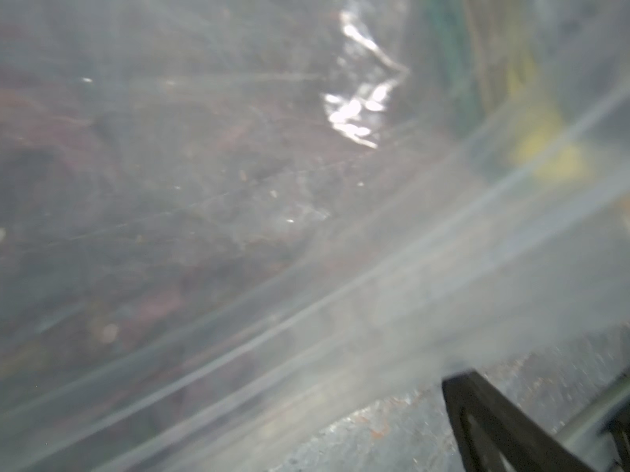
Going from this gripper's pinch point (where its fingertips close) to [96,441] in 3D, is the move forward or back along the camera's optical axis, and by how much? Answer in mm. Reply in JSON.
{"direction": "back", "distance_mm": 35}

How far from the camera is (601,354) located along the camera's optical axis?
30.7cm

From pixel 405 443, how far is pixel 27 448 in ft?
0.63

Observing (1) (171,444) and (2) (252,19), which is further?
(2) (252,19)

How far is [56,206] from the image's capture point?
11.9 cm

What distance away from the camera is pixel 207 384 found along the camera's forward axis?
0.434ft

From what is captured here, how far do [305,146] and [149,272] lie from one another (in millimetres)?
121

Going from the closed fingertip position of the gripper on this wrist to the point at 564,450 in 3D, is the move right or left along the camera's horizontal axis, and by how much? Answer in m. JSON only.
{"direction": "right", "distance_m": 0.058}

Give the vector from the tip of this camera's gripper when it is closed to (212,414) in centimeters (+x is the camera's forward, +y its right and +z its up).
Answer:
(3.5, -4.8, -3.4)

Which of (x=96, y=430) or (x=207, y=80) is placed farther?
(x=207, y=80)

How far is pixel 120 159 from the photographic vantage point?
13.4 centimetres

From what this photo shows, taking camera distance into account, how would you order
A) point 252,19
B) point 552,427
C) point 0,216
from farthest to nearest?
point 552,427 → point 252,19 → point 0,216

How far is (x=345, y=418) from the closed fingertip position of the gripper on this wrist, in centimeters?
8.6

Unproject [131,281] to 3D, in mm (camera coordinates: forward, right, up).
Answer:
(126, -89, -21)

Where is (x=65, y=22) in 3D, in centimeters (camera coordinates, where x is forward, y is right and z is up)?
(13.4, -13.2, 10.6)

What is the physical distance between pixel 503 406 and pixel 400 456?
5.17 inches

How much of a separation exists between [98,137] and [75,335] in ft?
0.30

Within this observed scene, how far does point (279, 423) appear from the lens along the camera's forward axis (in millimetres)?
144

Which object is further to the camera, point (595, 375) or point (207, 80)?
point (595, 375)

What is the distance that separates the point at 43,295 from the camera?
0.11 meters

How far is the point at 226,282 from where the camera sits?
146 mm

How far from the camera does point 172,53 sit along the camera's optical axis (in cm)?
15.6

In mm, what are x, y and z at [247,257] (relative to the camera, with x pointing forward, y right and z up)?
(153, -39, -12)

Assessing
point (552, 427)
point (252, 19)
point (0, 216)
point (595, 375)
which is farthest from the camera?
point (595, 375)

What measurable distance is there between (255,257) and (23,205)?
10.6 centimetres

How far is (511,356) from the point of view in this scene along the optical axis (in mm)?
238

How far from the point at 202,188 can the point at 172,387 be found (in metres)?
0.10
